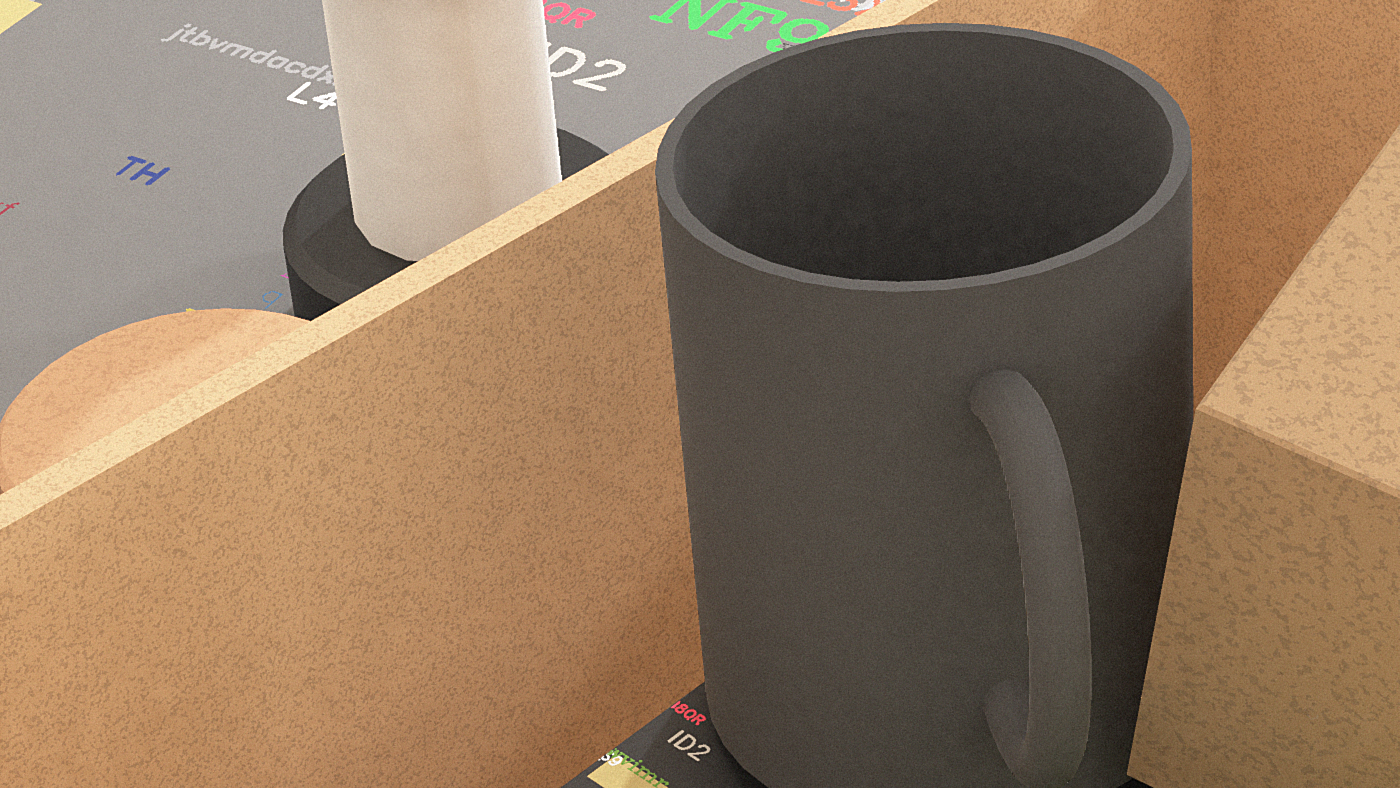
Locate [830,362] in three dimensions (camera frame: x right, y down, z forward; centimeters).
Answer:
(2.1, -0.5, 59.9)

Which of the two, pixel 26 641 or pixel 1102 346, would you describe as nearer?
pixel 1102 346

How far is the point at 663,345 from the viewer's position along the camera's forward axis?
735 millimetres

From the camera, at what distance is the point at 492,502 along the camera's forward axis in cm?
71.8

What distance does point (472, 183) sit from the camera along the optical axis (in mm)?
916

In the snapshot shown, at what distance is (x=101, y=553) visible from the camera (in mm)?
650

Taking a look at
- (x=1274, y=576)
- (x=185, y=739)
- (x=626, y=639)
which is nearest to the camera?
(x=1274, y=576)

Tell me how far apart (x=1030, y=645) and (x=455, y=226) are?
36.4 cm

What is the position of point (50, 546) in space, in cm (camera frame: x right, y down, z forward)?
(-11.3, 2.6, 64.0)

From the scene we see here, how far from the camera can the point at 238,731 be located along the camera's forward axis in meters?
0.693

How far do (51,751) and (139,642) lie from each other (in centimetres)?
2.5

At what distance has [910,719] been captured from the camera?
63.6cm

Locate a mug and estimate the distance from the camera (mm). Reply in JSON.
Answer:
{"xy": [930, 401], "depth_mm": 599}

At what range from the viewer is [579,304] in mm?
712

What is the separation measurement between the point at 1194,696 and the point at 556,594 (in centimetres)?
16.7

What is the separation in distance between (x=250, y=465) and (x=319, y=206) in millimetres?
294

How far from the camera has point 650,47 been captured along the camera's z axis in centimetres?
107.6

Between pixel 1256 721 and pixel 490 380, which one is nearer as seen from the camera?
pixel 1256 721
